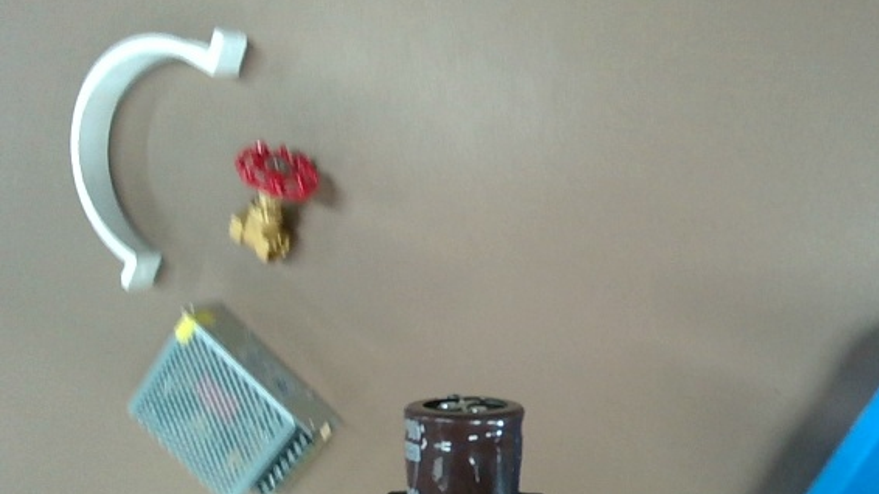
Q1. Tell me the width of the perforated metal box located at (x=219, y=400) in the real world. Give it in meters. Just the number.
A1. 0.129

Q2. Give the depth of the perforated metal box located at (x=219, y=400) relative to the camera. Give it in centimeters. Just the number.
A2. 42.9

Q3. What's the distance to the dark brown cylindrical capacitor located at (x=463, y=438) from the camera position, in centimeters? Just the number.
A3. 13.6

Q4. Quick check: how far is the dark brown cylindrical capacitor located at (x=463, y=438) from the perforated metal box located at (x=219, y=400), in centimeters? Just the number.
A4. 35.3

